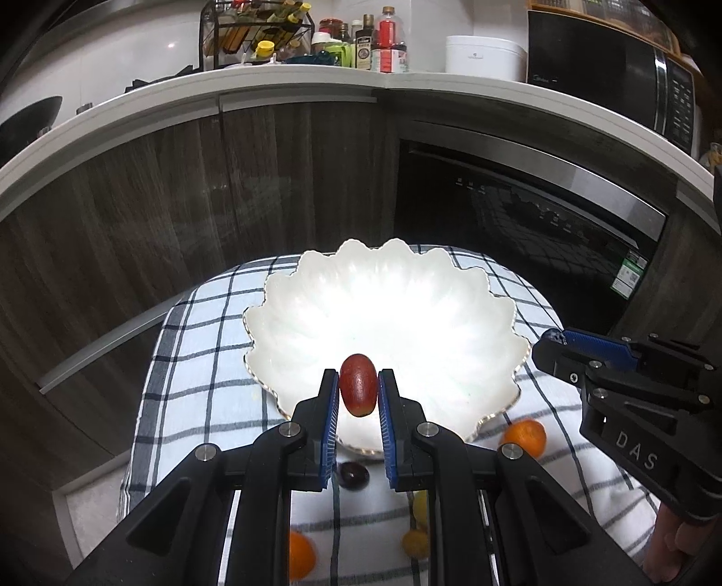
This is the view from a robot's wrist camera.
Operator: Who's closer to the camera, the red oval fruit located at (358, 384) or the checked cloth located at (190, 361)?
Robot: red oval fruit
Operator: Could you estimate how far the white scalloped bowl located at (316, 307) is from the camera (cm)?
Robot: 34.0
Operator: Does the spot at pixel (228, 330) lie beyond 57 centimeters of the camera?
Robot: no
Operator: Calculate the distance from the red oval fruit located at (358, 384) to the checked cloth located at (190, 361). Give it in cm.
Robot: 26.5
